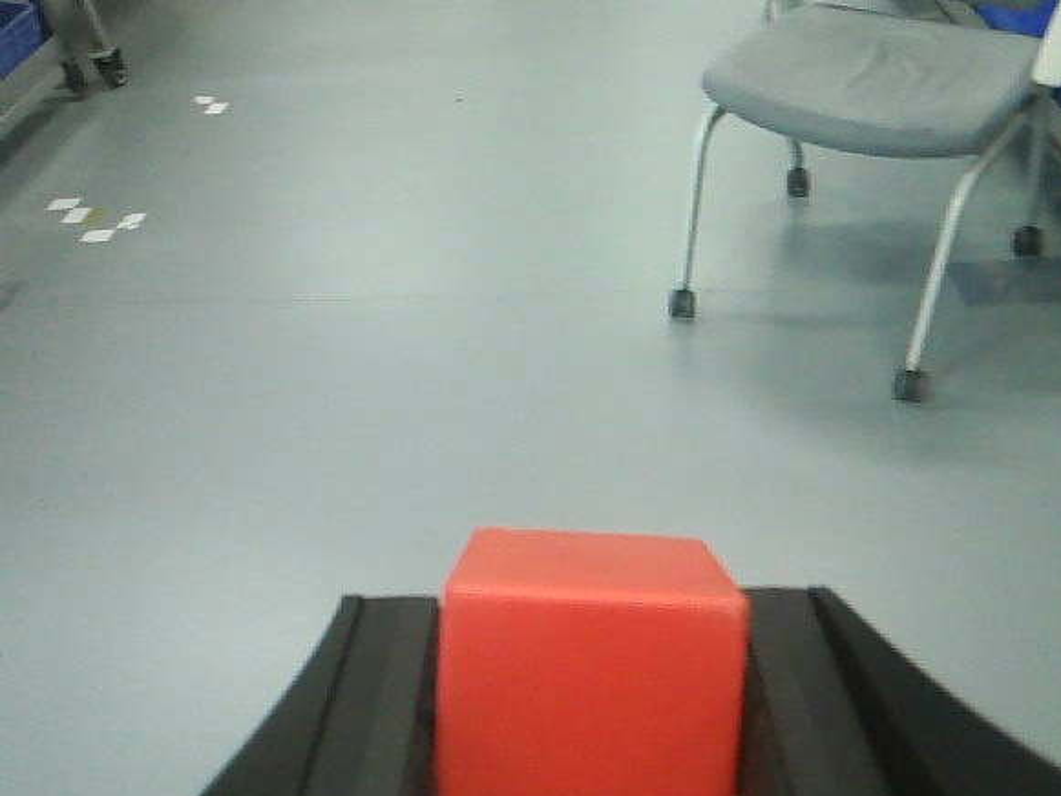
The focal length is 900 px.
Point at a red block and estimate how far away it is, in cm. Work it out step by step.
Position in the image: (594, 649)
Edges: (439, 701), (740, 711)
Size in the image = sqrt((740 - 439)^2 + (711 - 701)^2) = 301 px
True size ≈ 3.5 cm
Distance from the camera = focal length * true size / size in the image = 900 * 3.5 / 301 = 10.5 cm
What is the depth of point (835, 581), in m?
1.213
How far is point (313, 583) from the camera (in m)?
1.301
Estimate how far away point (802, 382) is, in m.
1.487
